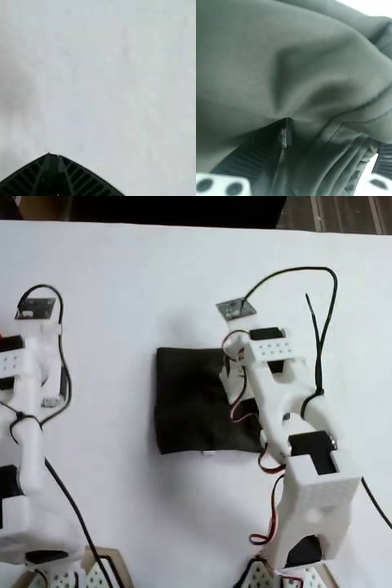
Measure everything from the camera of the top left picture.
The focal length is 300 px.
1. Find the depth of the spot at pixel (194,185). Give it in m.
0.167 m
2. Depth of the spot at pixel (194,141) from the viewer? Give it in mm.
158 mm
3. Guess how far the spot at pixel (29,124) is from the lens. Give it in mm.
143 mm
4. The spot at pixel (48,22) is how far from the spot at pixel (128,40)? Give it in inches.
1.4 in
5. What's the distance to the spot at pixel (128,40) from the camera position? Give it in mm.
137 mm
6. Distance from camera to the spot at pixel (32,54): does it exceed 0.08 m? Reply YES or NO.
YES
